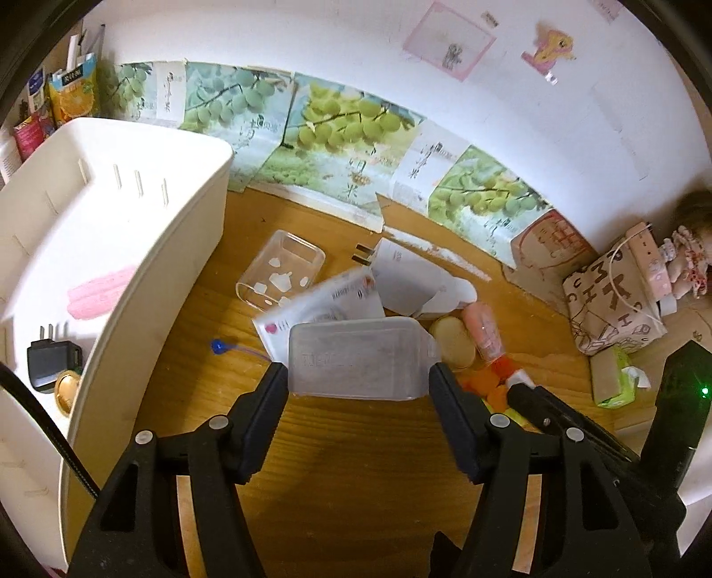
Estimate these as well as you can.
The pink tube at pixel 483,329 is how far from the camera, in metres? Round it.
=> 0.25 m
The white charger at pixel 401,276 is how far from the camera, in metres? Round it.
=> 0.20 m
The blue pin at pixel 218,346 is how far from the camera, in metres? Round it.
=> 0.18 m
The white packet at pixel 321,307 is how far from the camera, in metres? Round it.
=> 0.16 m
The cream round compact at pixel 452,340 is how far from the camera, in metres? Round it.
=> 0.24 m
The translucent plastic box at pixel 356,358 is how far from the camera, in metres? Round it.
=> 0.11 m
